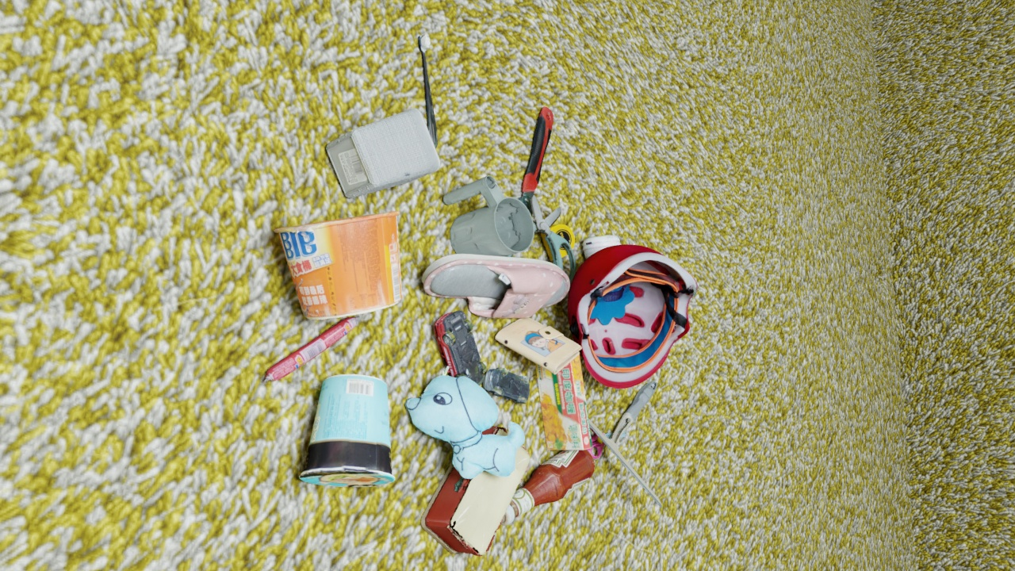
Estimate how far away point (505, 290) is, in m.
1.068
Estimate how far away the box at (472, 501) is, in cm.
101.8
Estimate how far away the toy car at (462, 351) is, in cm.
105.1
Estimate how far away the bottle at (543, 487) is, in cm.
112.4
